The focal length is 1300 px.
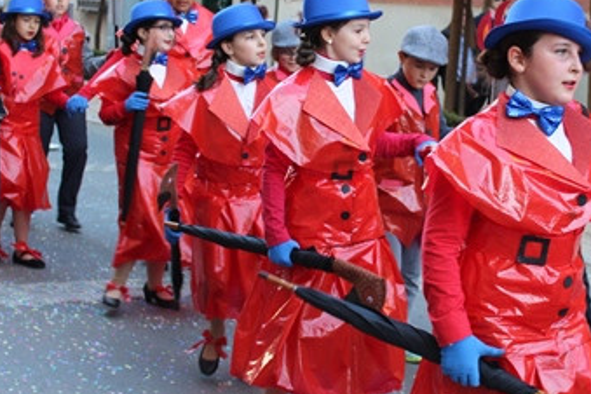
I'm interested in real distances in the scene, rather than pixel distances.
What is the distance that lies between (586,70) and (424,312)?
422 centimetres

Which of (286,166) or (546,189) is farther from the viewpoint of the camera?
(286,166)

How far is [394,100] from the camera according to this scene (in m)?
5.11

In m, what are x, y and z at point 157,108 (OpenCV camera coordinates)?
(-0.79, -0.51, 7.50)

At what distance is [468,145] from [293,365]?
1536 mm

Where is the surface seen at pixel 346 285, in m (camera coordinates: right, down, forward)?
(0.19, 0.33, 4.82)

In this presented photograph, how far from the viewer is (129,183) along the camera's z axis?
7440 millimetres

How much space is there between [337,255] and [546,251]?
1.46m

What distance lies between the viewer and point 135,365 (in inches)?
256

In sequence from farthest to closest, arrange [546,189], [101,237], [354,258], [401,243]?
[101,237]
[401,243]
[354,258]
[546,189]

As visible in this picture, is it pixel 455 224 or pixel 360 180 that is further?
pixel 360 180

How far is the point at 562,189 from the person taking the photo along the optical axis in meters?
3.50

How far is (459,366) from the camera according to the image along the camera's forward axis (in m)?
3.41

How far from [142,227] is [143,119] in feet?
2.04

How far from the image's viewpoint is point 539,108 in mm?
3567

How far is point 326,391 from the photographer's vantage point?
15.6 feet

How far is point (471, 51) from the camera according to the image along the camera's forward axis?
13849 millimetres

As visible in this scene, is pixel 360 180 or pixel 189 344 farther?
pixel 189 344

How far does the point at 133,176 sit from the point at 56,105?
7.34 feet

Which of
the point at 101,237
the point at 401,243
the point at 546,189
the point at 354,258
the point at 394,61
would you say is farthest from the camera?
the point at 394,61

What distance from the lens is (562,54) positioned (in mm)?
3549

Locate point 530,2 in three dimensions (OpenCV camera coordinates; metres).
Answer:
(0.66, -0.54, 3.57)

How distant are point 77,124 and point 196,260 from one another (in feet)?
14.1
